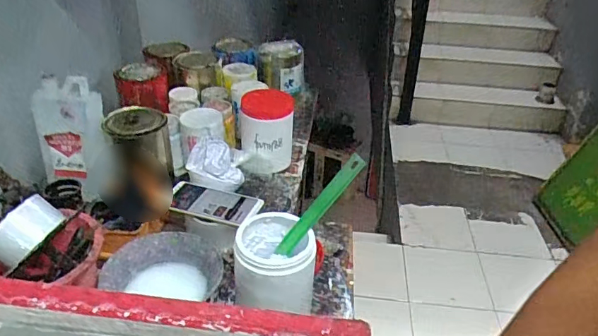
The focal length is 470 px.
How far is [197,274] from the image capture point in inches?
26.61

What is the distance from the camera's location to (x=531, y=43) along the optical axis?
254.2cm

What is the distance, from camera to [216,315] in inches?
16.50

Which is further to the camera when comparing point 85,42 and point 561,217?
point 561,217

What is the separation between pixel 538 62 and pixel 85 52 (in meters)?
2.40

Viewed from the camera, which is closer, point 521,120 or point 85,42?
point 85,42

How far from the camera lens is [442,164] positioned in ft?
8.12

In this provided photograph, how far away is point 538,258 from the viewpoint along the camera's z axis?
1898 mm

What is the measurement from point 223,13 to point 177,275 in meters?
0.82

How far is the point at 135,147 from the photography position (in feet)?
2.60

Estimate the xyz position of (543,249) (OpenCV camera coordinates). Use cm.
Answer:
(100.1, 33.4, 192.7)

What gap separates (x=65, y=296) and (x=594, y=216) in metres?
2.02

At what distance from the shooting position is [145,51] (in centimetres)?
112.3

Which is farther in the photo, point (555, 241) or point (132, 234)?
point (555, 241)

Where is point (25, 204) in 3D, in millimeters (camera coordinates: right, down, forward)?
(-323, 43, 555)

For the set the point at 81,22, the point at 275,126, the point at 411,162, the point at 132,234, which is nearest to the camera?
the point at 132,234

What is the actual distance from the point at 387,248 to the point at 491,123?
127.1 centimetres

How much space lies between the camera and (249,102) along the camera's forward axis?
900mm

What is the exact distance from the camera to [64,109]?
2.470 ft

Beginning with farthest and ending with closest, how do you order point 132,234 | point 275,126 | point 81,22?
point 81,22
point 275,126
point 132,234

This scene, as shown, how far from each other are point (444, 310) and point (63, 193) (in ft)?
4.46

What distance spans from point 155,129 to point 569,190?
1.72 metres

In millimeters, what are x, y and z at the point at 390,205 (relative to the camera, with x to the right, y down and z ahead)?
(562, 232, 2892)
